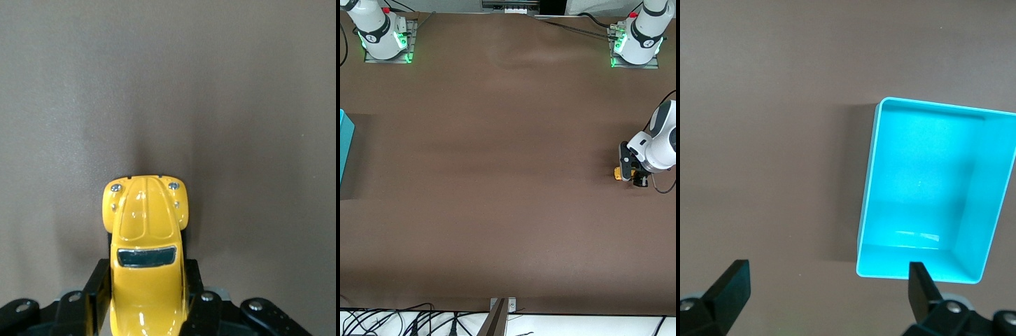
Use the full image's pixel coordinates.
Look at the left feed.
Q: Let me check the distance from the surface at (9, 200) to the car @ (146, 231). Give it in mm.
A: The vector from the surface at (9, 200) to the car @ (146, 231) has a length of 78 millimetres.
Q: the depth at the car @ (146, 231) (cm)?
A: The distance between the lens and the car @ (146, 231) is 13.3 centimetres.
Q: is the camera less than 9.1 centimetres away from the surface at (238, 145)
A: No.
